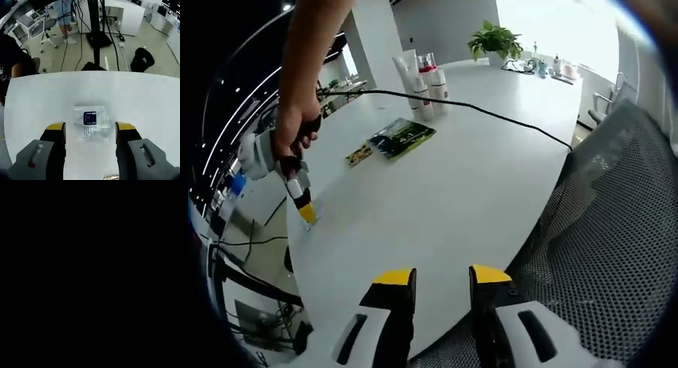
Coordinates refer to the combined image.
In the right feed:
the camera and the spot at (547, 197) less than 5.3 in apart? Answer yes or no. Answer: No
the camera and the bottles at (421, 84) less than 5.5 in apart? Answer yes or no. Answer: No
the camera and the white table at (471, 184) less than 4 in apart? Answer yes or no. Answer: No
